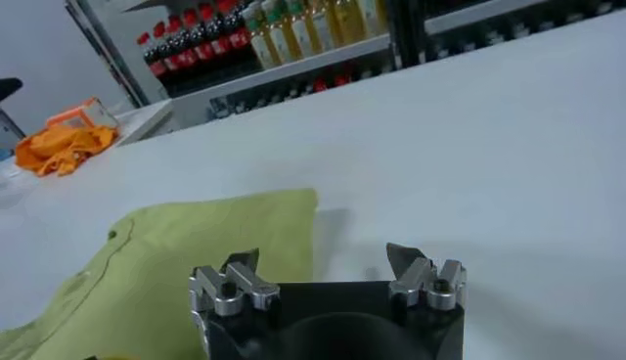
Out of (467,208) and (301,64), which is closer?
(467,208)

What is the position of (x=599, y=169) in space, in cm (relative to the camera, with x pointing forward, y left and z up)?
(25.2, -22.2, 1.1)

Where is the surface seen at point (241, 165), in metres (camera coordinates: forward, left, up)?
(0.462, 0.108, 0.026)

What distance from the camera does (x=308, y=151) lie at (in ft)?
1.408

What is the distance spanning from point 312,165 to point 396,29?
25.06 inches

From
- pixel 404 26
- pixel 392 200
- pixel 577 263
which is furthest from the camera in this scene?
pixel 404 26

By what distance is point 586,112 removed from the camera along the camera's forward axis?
30.5 cm

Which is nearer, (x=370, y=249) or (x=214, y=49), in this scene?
(x=370, y=249)

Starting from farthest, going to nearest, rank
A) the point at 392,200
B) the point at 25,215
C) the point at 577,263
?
the point at 25,215 > the point at 392,200 > the point at 577,263

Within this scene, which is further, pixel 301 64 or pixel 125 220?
pixel 301 64

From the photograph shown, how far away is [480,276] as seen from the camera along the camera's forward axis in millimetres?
219

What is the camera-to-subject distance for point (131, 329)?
0.848 feet

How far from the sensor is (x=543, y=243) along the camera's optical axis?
222 millimetres

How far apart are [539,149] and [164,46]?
121.5 centimetres

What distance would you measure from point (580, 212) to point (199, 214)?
361mm

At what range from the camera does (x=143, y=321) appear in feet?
0.859

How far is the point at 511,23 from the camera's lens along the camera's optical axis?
3.329 feet

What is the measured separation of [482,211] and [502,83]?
21.8cm

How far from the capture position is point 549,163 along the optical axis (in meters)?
0.273

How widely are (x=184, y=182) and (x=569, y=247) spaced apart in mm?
460

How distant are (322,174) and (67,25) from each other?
2.122m

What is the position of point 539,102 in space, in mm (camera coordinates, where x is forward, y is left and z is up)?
(342, -237, 87)

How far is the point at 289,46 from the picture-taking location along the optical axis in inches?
41.28
